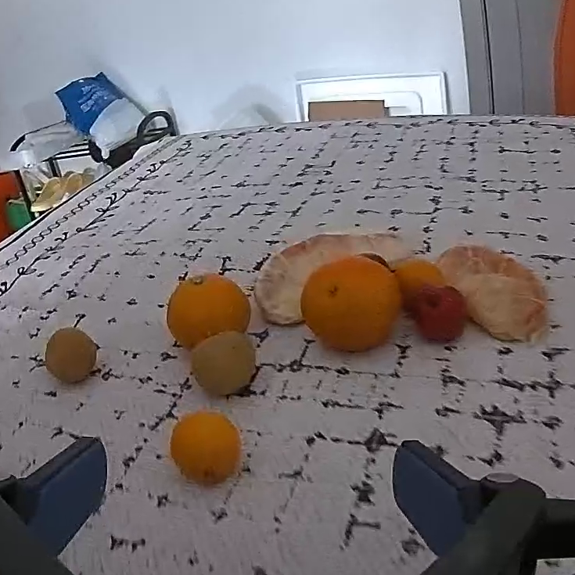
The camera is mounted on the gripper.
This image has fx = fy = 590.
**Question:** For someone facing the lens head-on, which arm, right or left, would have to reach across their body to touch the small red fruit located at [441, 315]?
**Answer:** right

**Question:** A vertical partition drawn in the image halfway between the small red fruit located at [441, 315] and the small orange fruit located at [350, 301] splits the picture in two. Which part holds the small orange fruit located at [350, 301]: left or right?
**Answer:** left

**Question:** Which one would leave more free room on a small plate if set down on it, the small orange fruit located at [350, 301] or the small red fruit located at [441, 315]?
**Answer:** the small red fruit

